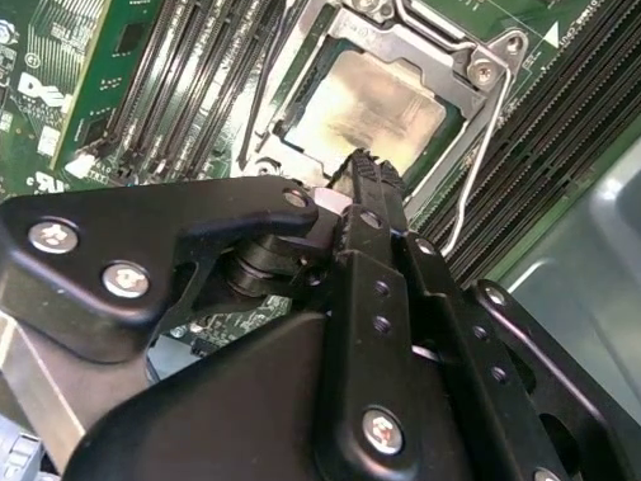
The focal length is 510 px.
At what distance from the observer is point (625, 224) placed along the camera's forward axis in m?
0.177

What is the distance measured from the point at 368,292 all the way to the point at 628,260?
0.406 ft

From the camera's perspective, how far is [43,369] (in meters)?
0.065

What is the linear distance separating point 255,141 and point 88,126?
0.055m

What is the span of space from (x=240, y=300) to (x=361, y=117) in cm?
8.9

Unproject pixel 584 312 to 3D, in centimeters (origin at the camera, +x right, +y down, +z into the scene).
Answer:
(9.3, 2.5, 17.5)

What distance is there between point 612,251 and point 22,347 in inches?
7.04

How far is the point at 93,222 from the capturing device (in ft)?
0.251

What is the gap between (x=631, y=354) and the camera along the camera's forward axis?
0.153 meters

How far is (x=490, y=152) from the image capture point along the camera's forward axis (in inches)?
7.26

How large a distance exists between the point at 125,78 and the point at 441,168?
114 mm

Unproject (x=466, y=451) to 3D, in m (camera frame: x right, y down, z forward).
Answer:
(0.022, 0.031, 0.076)

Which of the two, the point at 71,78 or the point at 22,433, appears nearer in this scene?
the point at 71,78

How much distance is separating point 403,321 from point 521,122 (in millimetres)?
121

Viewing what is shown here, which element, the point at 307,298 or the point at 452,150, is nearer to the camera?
the point at 307,298

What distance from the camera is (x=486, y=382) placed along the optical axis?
80mm

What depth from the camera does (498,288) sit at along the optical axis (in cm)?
12.3

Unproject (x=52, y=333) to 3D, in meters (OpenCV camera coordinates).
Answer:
(-0.035, 0.012, 0.067)

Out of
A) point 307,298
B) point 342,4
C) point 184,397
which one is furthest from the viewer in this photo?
point 342,4

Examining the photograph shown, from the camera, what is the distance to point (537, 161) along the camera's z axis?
0.186 m

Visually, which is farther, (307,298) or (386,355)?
(307,298)

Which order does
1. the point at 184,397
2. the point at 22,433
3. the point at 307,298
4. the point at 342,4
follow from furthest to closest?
the point at 22,433 > the point at 342,4 > the point at 307,298 > the point at 184,397

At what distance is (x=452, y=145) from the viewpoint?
0.181 m
